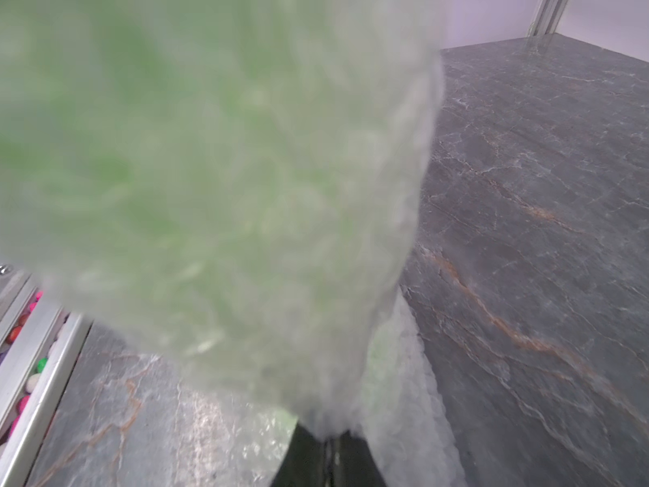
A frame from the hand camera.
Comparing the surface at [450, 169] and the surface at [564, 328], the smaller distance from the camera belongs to the surface at [564, 328].
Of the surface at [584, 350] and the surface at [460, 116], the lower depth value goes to the surface at [584, 350].
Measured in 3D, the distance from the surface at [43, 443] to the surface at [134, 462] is 2.1 inches.
